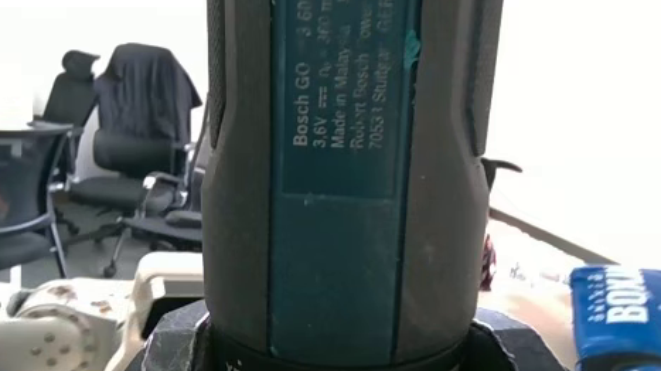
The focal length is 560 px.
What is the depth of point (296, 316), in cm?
6.7
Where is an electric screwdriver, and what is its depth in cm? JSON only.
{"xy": [354, 26], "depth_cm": 5.9}
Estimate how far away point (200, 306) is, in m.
0.09
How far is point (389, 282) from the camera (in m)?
0.07
